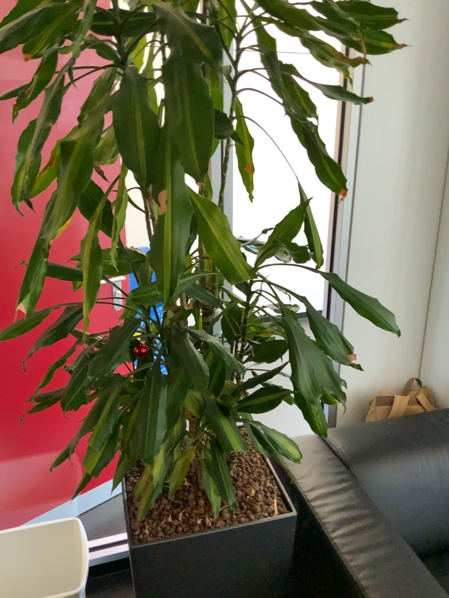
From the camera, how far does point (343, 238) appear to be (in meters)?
1.79

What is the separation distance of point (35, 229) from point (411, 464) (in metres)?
1.51

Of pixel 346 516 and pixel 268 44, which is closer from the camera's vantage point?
pixel 268 44

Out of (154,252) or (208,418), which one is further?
(208,418)

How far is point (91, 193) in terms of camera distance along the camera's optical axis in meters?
0.75

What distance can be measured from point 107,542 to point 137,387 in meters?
1.14

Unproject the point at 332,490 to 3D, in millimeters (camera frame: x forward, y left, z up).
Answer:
(1354, -296, -541)

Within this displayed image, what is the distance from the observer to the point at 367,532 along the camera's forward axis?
1.24 metres

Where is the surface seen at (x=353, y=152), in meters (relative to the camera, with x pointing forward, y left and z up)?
(1.68, -0.44, 0.48)

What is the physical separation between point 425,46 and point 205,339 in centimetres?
130

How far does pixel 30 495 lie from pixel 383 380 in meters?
1.49

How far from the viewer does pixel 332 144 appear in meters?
1.79

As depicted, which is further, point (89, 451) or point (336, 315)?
point (336, 315)

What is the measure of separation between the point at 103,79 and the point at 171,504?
92cm

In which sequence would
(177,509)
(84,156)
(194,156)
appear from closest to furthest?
(194,156) → (84,156) → (177,509)

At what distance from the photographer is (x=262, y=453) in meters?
1.06

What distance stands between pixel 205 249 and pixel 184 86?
30 cm

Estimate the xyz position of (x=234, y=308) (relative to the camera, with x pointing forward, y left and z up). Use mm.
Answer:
(1166, -24, -37)

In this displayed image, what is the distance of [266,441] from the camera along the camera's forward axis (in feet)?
3.39

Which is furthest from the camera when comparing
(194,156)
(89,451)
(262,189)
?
(262,189)

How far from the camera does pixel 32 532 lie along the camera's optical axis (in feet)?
5.62

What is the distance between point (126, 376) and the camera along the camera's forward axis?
1062 mm

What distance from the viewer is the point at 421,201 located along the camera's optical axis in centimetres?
180
